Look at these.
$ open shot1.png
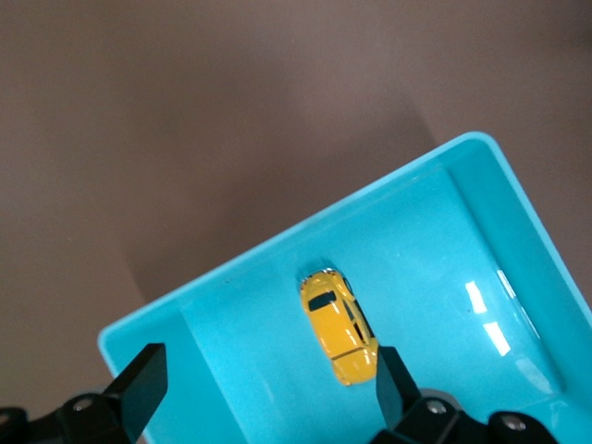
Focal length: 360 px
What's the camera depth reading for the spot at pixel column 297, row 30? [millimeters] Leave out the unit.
324
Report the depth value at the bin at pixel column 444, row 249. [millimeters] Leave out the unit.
312
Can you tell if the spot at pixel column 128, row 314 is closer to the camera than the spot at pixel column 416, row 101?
no
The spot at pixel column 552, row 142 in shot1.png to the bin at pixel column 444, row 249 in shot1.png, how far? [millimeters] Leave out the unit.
120
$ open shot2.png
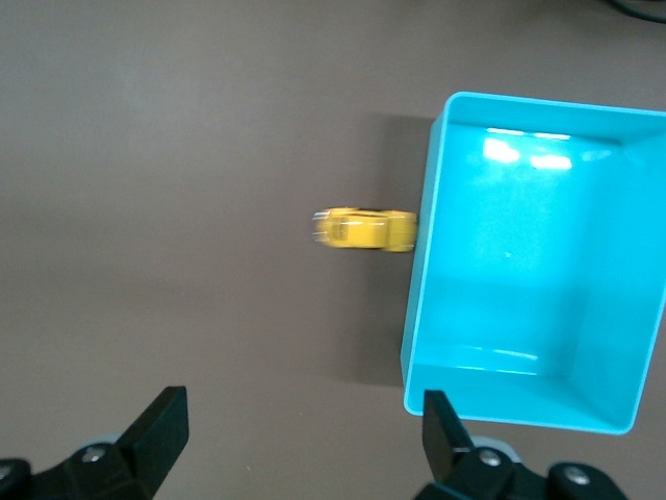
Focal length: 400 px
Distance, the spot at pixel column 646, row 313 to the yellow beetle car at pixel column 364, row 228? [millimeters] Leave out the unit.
299
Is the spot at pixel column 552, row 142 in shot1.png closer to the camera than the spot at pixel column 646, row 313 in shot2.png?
yes
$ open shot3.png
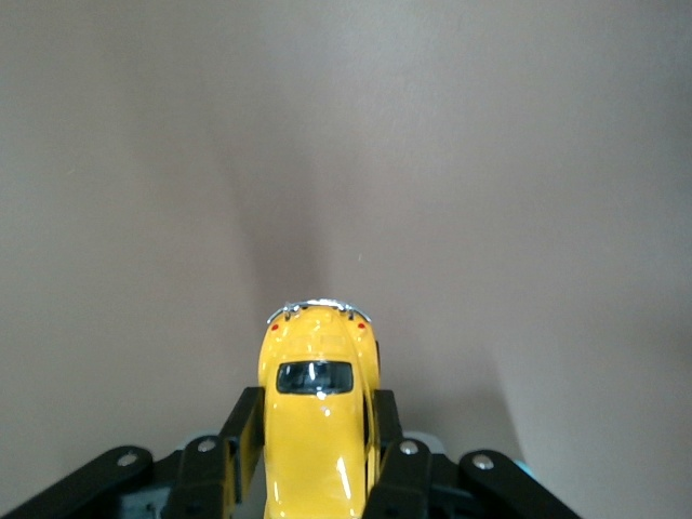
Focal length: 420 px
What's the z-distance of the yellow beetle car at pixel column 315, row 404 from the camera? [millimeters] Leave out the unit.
144
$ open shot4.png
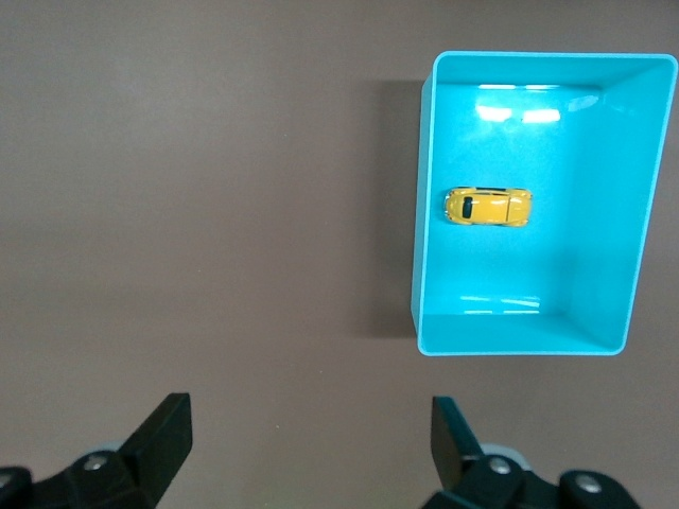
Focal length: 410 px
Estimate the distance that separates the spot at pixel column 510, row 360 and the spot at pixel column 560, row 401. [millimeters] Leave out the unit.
104
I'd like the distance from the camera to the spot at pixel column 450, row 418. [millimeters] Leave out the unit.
128
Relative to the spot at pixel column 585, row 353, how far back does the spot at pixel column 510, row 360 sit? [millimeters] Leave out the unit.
112
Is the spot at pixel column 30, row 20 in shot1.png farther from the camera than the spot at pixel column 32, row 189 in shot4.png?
no
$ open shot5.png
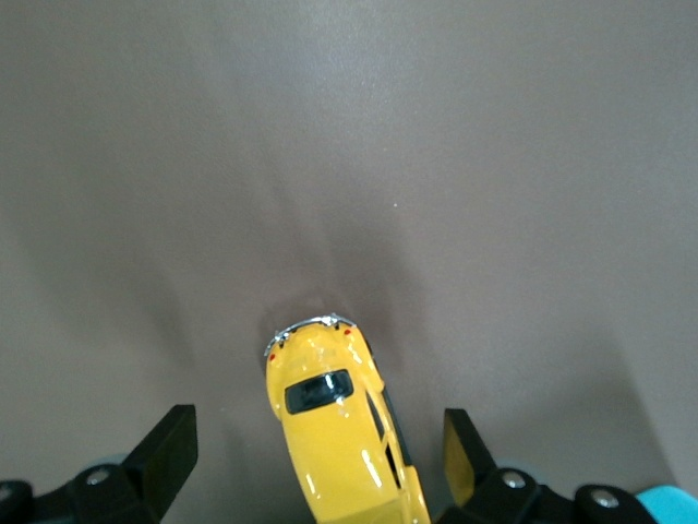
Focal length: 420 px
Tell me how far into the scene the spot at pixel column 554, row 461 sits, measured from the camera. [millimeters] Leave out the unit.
190
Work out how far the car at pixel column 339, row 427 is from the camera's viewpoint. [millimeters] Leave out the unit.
154
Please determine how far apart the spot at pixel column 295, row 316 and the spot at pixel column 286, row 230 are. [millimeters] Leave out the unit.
37
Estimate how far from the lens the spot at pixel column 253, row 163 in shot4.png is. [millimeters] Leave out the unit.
511
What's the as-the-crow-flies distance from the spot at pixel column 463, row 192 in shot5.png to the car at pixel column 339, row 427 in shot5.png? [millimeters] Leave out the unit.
107
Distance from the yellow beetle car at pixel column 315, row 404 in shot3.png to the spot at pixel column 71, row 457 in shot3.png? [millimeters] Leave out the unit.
277
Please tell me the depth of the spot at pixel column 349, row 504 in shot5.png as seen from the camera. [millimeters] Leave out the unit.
155
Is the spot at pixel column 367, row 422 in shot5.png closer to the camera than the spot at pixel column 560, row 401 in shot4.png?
yes
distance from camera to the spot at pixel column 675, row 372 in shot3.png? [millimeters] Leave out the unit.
271
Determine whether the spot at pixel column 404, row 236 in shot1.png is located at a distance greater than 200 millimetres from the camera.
yes
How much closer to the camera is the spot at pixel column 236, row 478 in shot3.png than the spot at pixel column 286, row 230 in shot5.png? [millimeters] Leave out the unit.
58
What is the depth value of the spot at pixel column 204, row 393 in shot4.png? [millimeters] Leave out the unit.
585
